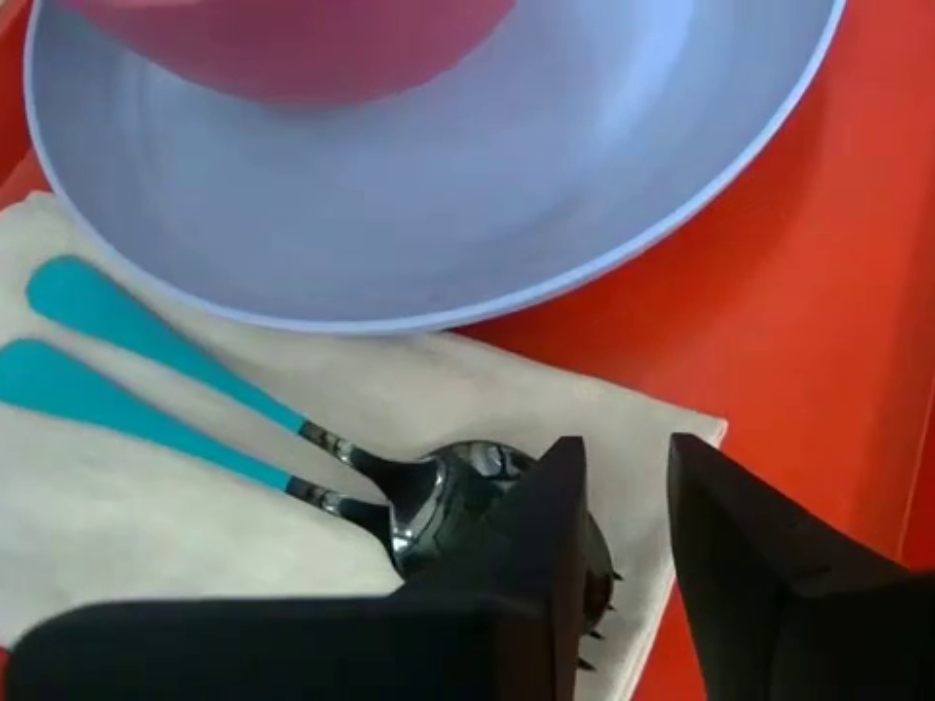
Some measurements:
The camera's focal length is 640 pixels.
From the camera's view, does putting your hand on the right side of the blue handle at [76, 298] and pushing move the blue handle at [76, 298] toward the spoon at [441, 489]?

no

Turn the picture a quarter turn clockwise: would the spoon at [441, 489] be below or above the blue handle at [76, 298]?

below

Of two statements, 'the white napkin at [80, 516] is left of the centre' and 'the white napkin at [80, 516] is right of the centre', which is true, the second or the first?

the first

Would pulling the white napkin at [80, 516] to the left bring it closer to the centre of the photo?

no

